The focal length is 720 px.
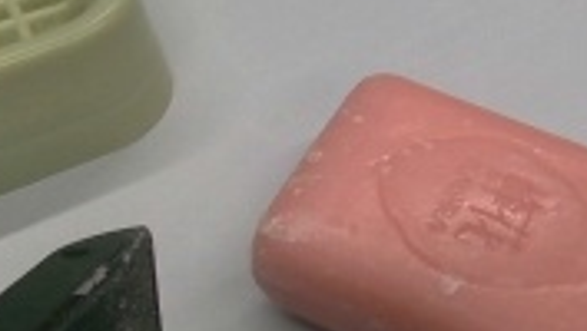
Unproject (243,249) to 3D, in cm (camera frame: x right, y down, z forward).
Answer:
(-1.1, 1.9, 16.2)

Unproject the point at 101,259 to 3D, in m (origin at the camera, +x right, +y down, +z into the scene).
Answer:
(-0.022, 0.011, 0.086)

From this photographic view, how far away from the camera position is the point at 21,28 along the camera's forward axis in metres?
0.18

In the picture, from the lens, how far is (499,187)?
13.4 centimetres

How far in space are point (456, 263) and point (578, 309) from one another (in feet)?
0.08

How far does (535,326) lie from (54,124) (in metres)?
0.11

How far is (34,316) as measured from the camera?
7.4 cm

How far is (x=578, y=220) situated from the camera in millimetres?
129

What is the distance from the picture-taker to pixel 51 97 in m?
0.16

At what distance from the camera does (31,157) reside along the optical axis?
171mm

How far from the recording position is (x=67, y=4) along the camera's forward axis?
187 millimetres

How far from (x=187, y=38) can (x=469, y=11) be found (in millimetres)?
79

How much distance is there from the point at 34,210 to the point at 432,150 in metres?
0.09

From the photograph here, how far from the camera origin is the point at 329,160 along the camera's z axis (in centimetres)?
14.1

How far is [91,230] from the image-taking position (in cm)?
16.8

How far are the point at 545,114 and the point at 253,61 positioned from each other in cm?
7.8

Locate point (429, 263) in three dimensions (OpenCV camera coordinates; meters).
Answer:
(0.025, 0.018, 0.127)

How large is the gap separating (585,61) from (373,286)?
0.10 metres
